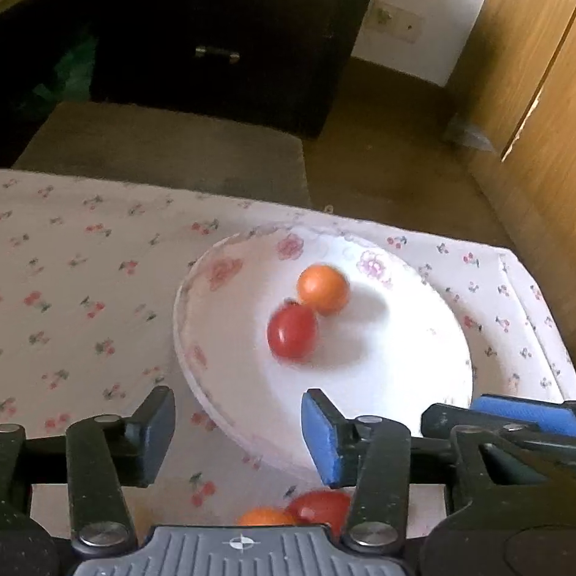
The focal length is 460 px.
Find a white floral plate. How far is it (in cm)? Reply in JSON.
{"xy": [393, 353], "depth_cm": 29.5}
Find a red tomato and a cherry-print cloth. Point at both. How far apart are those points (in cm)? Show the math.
Red tomato: at (291, 331), depth ≈ 26.4 cm
Cherry-print cloth: at (2, 295), depth ≈ 26.8 cm
Gap across the image ≈ 18.4 cm
Depth gap = 26.8 - 26.4 = 0.4 cm
Total distance = √(gap across the image² + depth gap²) = √(18.4² + 0.4²) = 18.4 cm
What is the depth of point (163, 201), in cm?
35.2
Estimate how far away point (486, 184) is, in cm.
107.2
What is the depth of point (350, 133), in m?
1.118
